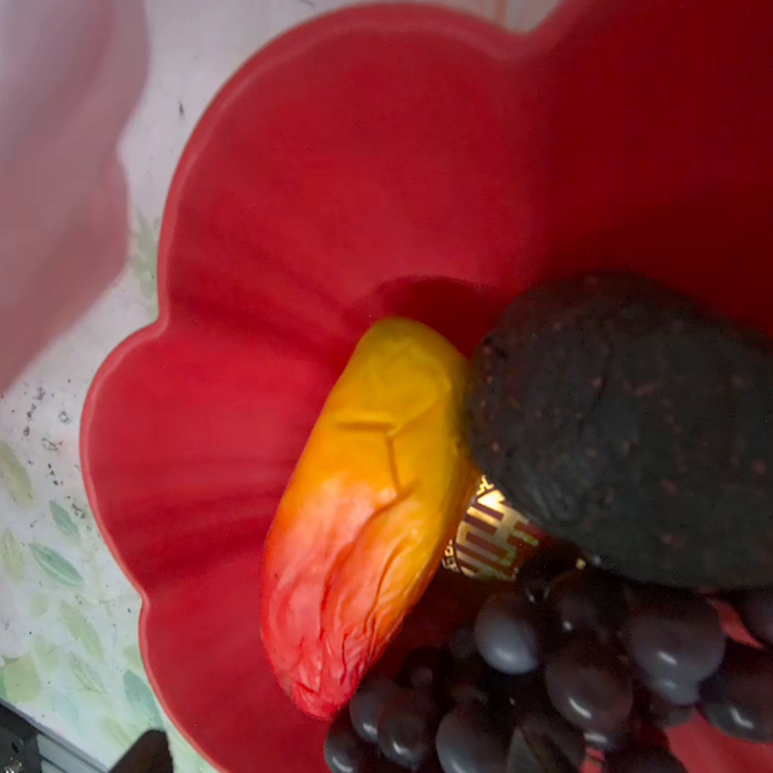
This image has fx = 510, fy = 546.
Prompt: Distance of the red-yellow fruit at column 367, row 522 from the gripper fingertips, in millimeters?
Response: 49 mm.

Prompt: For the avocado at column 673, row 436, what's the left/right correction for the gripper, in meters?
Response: 0.05 m right.

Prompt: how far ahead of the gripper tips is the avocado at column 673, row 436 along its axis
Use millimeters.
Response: 14 mm.

